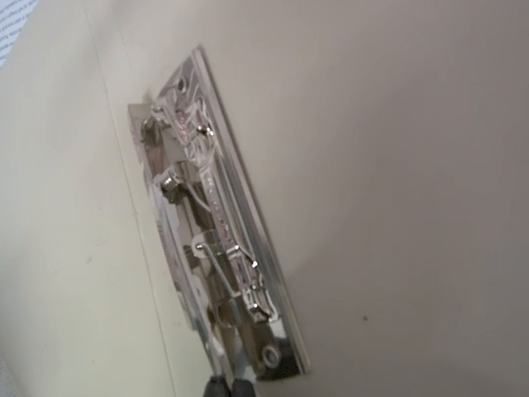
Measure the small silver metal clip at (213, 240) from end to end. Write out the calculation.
Actual size ≈ 9.4 cm
Opposite edges: (160, 91), (264, 379)
Size in pixels = sqrt((264 - 160)^2 + (379 - 91)^2) = 306 px
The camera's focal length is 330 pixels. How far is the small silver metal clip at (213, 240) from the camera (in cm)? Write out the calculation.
Depth = focal length * actual size / size in pixels = 330 * 9.4 / 306 = 10.1 cm
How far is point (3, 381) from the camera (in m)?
0.213
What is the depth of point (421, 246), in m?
0.071
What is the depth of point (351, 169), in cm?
8.0
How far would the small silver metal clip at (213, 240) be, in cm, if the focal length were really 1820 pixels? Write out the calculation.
Depth = focal length * actual size / size in pixels = 1820 * 9.4 / 306 = 55.9 cm
